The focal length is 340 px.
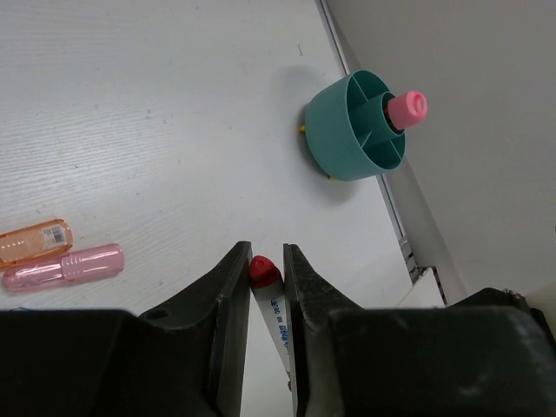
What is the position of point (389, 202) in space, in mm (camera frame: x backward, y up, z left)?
(-671, 21, -216)

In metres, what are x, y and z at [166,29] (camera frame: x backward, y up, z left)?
(-0.383, 0.209, 0.130)

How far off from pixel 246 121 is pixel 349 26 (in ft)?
1.200

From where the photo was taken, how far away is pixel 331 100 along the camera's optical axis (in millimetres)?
452

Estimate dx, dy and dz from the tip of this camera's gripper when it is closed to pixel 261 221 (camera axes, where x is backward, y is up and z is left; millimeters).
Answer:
(-280, 6, 17)

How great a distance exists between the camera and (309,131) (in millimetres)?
483

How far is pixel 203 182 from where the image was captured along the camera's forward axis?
384 mm

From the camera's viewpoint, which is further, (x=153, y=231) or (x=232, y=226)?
(x=232, y=226)

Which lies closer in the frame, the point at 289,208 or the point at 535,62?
the point at 289,208

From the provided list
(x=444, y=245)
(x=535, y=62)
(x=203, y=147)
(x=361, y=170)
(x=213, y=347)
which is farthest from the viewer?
(x=444, y=245)

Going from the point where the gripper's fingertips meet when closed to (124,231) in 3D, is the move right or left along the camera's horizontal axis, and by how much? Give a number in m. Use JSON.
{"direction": "left", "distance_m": 0.141}

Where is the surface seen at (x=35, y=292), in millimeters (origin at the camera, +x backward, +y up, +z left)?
(-266, -62, 194)

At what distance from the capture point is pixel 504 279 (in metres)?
0.638

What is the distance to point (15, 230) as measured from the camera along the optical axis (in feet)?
0.839

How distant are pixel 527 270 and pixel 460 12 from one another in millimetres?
461

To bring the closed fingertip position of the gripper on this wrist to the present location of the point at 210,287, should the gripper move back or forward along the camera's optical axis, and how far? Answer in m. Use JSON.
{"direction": "back", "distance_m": 0.056}

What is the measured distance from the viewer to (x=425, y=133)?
63.5 centimetres

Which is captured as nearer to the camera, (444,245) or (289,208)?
(289,208)

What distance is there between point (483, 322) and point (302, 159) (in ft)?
1.562

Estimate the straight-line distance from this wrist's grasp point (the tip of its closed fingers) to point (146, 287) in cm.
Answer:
21.9

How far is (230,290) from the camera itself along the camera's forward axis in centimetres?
9.1

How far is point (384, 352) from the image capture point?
3.2 centimetres

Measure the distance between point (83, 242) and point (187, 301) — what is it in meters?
0.258

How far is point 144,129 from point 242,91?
150mm

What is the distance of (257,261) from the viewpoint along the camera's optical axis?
0.464 feet

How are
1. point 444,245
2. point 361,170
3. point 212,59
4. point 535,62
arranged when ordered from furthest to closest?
point 444,245 > point 535,62 > point 361,170 > point 212,59

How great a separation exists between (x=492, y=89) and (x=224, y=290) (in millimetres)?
626
